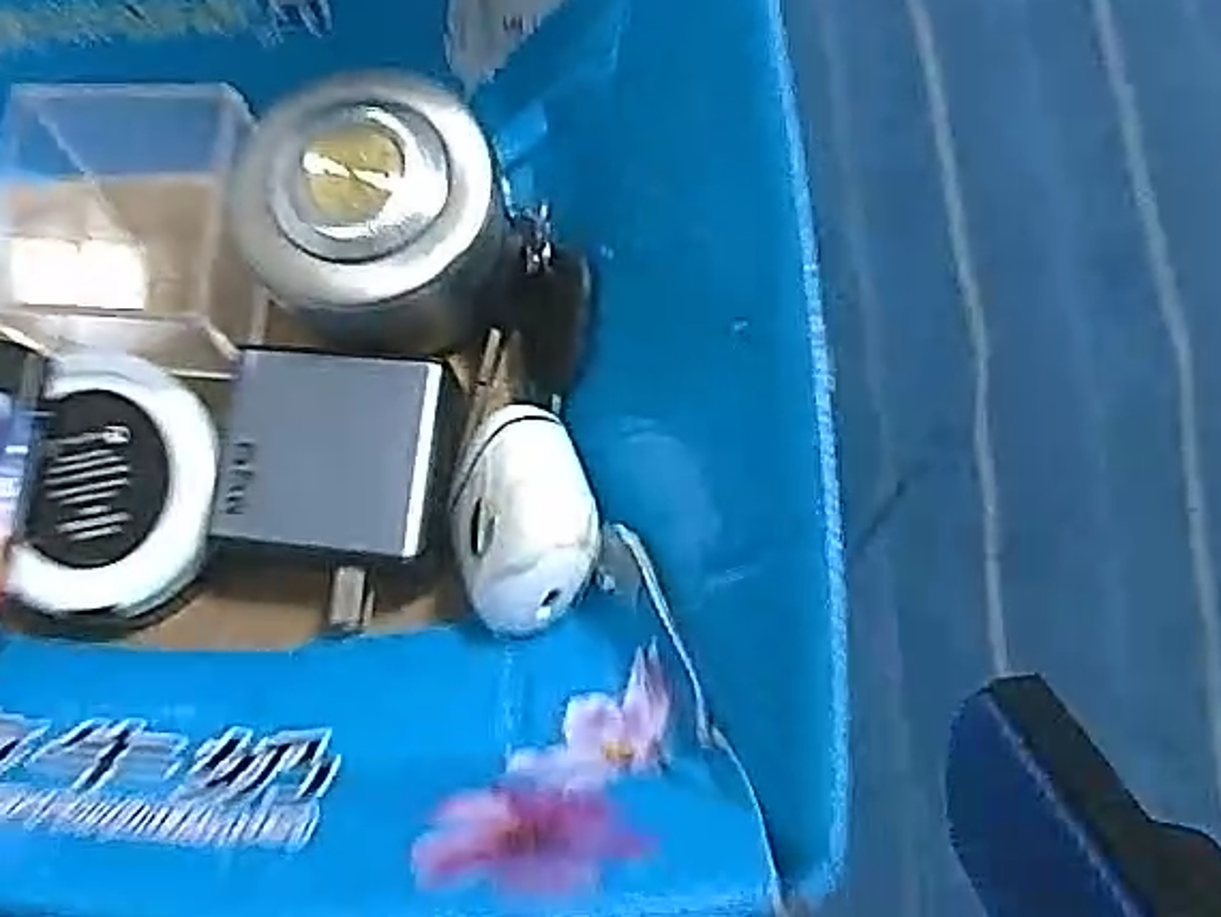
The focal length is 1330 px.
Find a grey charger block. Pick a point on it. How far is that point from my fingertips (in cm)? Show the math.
Where the fingertips would meet: at (467, 690), depth ≈ 12.9 cm
Grey charger block: at (333, 455), depth ≈ 33.4 cm
Forward = object depth - fingertip depth = 33.4 - 12.9 = 20.5 cm
Right of the fingertips ≈ -3.2 cm
Down from the fingertips ≈ -0.4 cm
Straight-line distance = √(forward² + right² + down²) = √(20.5² + (-3.2)² + (-0.4)²) = 20.8 cm
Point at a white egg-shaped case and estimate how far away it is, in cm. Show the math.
Pixel: (525, 521)
Opposite edges: (525, 401), (525, 635)
Size in the image = 635 - 401 = 234 px
Actual size ≈ 5.7 cm
Distance = focal length · actual size / size in the image = 1330 · 5.7 / 234 = 32.4 cm
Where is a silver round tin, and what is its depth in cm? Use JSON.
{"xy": [365, 208], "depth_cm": 33.0}
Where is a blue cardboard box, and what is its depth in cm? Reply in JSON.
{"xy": [129, 843], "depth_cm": 25.1}
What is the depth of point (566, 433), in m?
0.326
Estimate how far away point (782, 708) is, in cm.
24.5
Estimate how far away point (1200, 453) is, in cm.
34.9
